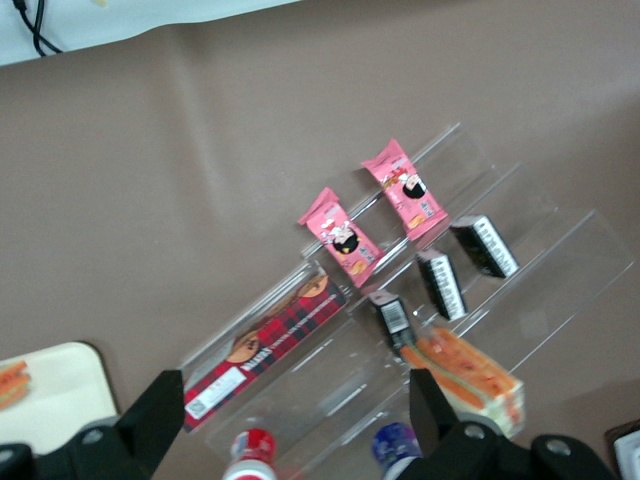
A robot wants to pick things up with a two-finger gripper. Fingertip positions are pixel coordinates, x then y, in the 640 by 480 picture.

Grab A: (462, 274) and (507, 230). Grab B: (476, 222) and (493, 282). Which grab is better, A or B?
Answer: A

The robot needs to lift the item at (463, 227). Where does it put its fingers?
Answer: [[459, 267], [503, 225]]

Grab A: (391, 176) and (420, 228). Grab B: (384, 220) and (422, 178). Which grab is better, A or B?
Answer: B

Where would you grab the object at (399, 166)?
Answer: [[376, 212], [425, 176]]

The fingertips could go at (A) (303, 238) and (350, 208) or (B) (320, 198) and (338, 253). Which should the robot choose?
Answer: A

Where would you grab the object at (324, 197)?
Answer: [[306, 244], [352, 207]]

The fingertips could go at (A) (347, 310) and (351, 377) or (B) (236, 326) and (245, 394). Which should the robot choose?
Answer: B

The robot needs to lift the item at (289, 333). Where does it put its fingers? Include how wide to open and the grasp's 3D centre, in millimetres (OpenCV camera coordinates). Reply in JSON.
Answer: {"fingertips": [[243, 324], [278, 365]], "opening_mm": 65, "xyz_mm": [-77, 127, 467]}

